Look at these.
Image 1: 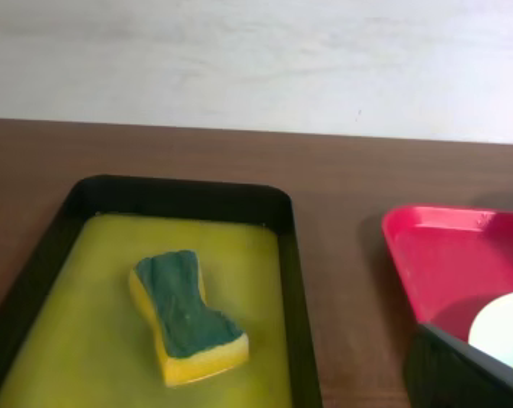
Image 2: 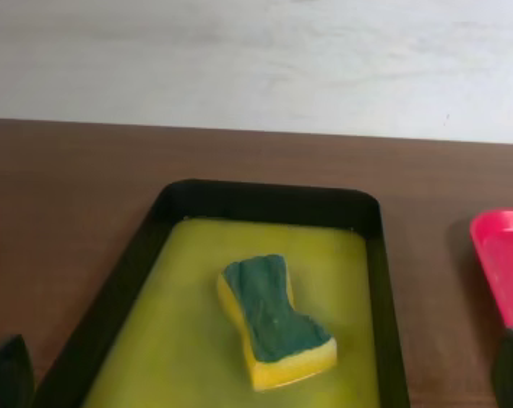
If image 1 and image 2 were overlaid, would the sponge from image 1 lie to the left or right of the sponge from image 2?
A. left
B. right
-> A.
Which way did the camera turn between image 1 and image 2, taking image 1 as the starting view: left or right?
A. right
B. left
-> B.
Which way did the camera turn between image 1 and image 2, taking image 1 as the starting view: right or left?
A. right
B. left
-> B.
